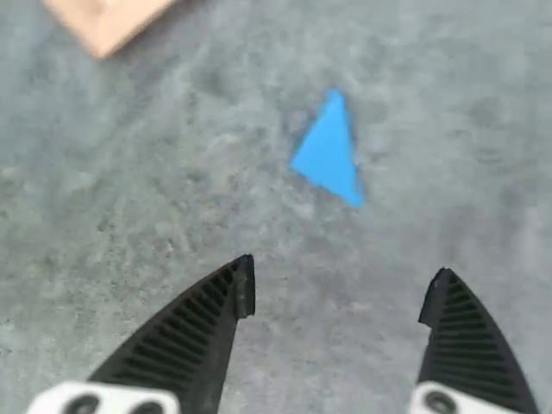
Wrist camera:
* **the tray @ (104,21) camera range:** 13.3 centimetres
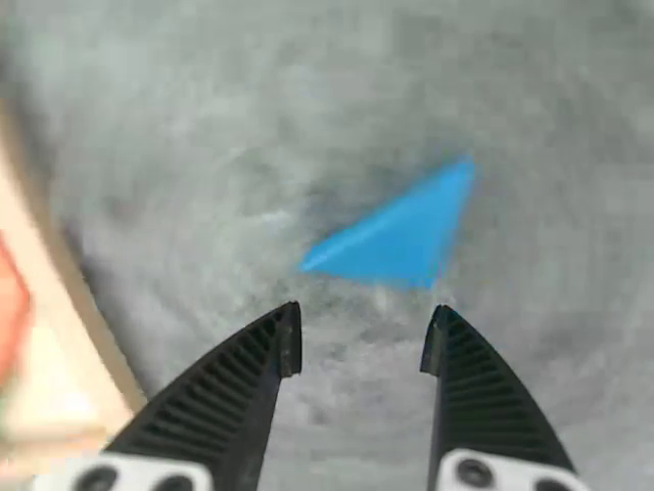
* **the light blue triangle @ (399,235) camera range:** 11.3 centimetres
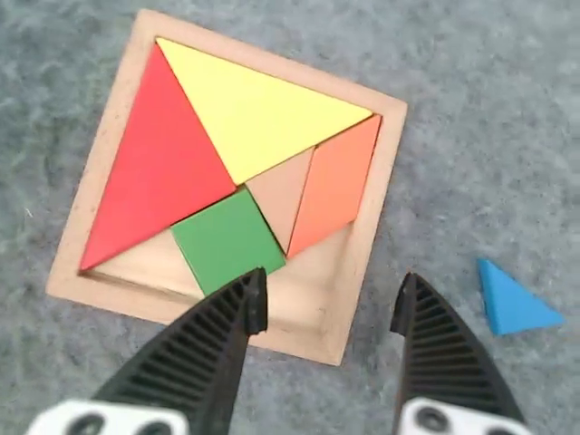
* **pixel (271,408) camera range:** 17.9 centimetres
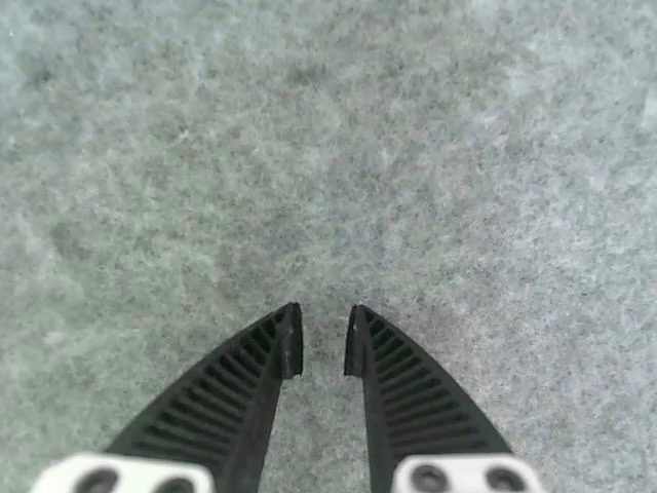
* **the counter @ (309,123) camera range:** 12.6 centimetres
